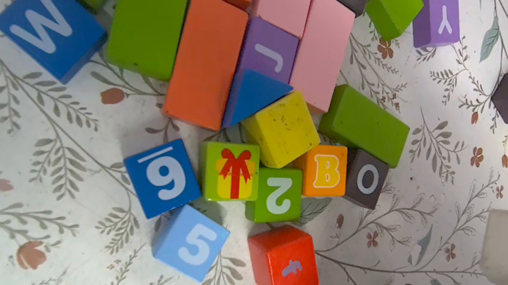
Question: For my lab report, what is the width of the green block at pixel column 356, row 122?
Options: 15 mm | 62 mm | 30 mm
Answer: 30 mm

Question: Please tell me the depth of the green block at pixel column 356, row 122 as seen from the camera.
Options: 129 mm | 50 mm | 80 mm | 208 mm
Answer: 208 mm

